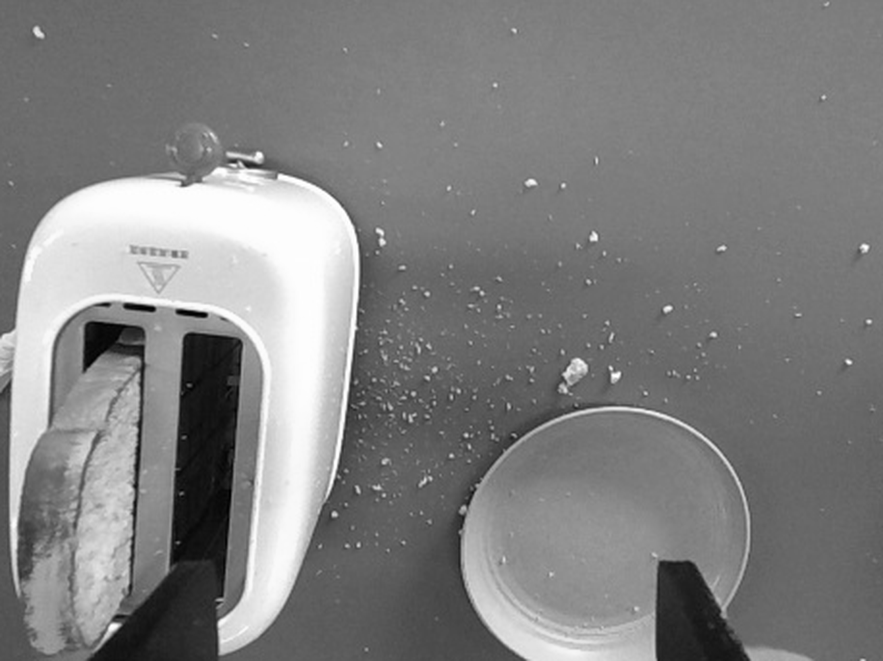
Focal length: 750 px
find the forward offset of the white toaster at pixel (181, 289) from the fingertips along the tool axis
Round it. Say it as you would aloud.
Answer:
fifteen centimetres
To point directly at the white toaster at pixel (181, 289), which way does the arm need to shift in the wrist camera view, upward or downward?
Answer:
up
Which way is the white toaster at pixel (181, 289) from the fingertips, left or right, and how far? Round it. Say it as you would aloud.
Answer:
left by twelve centimetres
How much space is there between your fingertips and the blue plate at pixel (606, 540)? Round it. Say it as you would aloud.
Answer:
thirty-eight centimetres
